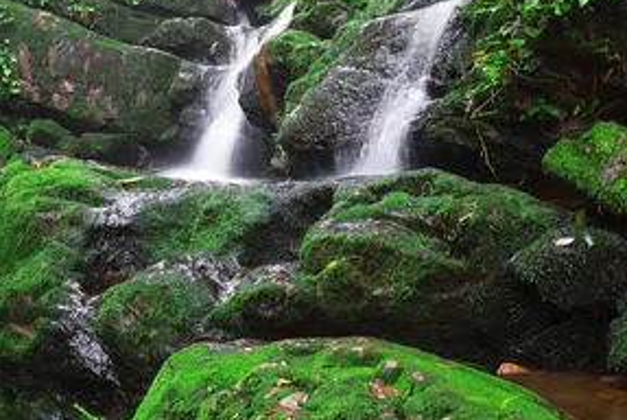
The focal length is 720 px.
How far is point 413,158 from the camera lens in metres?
6.17

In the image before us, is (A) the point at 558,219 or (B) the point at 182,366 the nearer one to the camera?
(B) the point at 182,366

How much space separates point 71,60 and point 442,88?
258 inches

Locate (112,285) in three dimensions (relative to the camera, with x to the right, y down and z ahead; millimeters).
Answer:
(-1389, 508, 5059)

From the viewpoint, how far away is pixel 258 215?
17.0 ft

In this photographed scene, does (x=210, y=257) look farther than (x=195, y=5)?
No

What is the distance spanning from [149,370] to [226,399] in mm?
1590

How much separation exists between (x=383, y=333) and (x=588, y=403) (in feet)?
3.64

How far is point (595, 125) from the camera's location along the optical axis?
16.7 feet

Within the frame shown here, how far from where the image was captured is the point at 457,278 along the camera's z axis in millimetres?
4269

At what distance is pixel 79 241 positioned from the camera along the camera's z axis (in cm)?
520

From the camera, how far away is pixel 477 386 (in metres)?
2.90

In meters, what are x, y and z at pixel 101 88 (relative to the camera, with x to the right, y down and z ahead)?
(-3.16, -1.81, 10.57)

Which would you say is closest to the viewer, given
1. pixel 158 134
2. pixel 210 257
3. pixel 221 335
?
pixel 221 335

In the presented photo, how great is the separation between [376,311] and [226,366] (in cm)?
125

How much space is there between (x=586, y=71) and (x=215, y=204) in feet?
9.86

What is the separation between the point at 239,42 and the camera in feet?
38.3

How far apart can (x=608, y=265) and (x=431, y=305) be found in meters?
1.07

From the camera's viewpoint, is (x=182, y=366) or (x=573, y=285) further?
(x=573, y=285)

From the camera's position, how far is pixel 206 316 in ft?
14.3

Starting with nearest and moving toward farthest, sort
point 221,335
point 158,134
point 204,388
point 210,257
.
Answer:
point 204,388 < point 221,335 < point 210,257 < point 158,134

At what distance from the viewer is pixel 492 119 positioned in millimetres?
5697

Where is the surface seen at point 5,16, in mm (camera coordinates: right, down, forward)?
(-4702, -2950, 10689)
